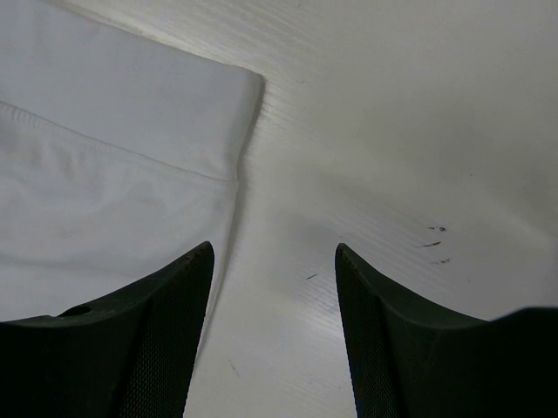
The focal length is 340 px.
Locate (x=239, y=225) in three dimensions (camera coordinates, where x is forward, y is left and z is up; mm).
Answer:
(230, 32, -12)

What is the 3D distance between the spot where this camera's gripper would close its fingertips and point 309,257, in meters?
0.085

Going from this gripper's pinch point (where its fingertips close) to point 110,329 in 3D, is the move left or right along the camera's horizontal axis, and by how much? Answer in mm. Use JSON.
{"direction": "left", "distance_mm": 27}

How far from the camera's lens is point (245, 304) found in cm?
24.5

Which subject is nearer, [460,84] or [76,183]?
[460,84]

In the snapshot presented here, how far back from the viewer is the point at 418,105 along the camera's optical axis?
200mm

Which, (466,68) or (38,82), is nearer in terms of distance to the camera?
(466,68)

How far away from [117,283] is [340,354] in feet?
0.561

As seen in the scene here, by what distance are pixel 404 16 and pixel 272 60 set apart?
3.05 inches

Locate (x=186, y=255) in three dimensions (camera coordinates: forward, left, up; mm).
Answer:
(126, 37, -18)

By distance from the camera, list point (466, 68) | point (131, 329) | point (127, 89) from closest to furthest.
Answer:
point (131, 329) < point (466, 68) < point (127, 89)

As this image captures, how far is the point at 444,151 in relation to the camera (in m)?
0.205

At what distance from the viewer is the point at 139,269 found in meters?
0.244

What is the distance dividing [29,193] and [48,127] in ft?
0.167

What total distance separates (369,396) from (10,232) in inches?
10.90

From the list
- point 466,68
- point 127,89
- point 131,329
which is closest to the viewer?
point 131,329

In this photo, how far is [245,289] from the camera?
0.793ft

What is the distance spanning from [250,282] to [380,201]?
0.104 metres

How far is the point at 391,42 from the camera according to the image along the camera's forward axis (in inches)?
7.60

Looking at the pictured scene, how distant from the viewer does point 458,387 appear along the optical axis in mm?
48

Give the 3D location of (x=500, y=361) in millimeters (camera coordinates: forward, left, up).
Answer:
(39, -24, -18)

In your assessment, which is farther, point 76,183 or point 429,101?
point 76,183

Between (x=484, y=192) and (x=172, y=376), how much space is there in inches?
7.82

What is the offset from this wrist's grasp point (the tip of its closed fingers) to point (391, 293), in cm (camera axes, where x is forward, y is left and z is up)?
(-5.9, -3.4, -0.4)

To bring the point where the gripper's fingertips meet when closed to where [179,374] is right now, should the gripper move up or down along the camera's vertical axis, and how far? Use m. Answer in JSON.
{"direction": "down", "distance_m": 0.032}

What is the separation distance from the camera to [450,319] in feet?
0.229

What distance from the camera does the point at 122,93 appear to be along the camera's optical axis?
0.703 feet
